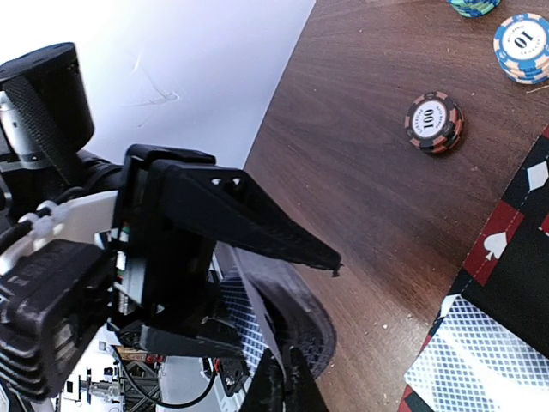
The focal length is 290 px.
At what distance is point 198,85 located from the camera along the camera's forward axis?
426mm

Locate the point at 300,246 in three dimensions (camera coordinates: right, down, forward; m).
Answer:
(0.009, 0.017, 0.117)

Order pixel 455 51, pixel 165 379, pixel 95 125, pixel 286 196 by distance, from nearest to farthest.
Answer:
pixel 455 51 → pixel 286 196 → pixel 95 125 → pixel 165 379

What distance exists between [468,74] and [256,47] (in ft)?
1.156

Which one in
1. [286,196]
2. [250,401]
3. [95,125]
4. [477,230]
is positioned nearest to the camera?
[250,401]

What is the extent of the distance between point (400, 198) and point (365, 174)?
41 mm

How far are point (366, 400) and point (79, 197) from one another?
212mm

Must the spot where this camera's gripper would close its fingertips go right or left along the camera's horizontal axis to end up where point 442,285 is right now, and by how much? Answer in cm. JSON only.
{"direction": "right", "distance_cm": 9.2}

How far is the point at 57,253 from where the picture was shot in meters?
0.073

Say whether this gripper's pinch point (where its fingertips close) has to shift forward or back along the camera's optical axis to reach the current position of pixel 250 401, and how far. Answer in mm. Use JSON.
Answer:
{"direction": "back", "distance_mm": 32}

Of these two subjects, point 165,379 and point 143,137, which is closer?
point 143,137

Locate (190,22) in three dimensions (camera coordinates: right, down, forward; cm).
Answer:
(-13.4, -27.4, 37.0)

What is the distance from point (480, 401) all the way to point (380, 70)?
0.820 feet

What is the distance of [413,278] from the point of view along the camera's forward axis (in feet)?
0.539

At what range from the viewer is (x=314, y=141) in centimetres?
29.3

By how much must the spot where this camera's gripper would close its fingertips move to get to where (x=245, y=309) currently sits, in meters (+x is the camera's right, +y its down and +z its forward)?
(-0.018, -0.002, 0.047)

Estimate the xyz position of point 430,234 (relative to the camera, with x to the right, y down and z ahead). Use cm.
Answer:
(9.3, 1.9, 16.1)

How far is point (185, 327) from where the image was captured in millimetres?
130

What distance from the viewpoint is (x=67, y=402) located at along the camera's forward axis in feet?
6.747

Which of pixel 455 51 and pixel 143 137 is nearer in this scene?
pixel 455 51

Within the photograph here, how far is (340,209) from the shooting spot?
0.782ft

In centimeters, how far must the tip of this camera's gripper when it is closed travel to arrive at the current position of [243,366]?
25.9

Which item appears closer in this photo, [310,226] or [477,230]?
[477,230]

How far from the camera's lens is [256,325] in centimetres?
12.5

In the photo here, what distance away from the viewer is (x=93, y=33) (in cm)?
32.5

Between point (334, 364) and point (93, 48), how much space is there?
0.506 metres

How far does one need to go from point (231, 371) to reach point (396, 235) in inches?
10.72
